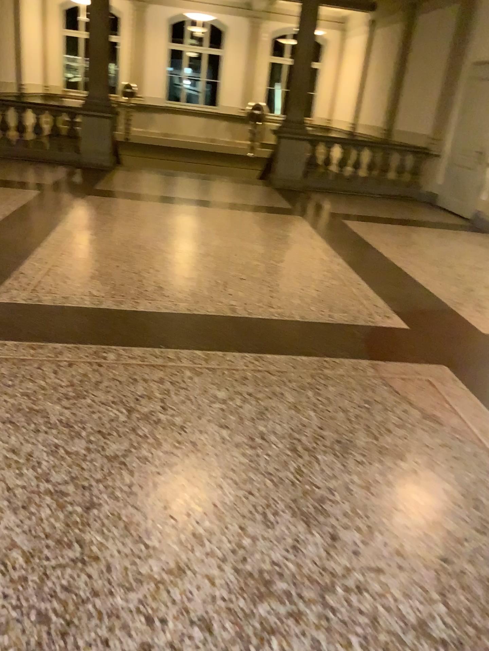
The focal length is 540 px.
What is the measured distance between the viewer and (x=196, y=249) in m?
4.89

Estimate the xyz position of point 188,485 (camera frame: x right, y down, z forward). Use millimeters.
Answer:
(-200, 608, 1963)

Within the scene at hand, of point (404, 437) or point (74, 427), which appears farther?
point (404, 437)

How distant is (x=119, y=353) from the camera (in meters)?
2.91

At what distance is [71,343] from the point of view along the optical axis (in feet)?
9.77

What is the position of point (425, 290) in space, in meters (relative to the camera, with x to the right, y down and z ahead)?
(1.53, -0.24, 4.56)

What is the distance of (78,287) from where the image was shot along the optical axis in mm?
3793

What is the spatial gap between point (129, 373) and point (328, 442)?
3.43 feet

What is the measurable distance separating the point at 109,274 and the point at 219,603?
2.92 meters

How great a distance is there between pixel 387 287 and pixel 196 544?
10.9 feet

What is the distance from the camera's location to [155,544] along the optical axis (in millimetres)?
1698

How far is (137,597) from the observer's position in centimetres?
152

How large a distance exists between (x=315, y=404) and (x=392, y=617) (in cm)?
116

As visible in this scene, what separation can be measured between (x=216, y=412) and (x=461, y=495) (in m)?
1.06

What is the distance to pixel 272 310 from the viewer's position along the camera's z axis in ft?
12.0

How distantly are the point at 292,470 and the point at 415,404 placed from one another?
930mm

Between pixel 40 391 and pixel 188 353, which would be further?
pixel 188 353

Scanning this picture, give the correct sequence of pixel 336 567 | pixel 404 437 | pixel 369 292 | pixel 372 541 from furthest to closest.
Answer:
pixel 369 292, pixel 404 437, pixel 372 541, pixel 336 567

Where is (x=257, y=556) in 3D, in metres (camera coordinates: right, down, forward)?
(0.04, 0.75, 1.70)

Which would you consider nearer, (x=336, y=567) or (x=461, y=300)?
(x=336, y=567)

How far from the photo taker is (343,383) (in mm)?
2859

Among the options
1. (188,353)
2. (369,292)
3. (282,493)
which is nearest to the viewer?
(282,493)

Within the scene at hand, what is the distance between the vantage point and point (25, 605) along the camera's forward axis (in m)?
1.46
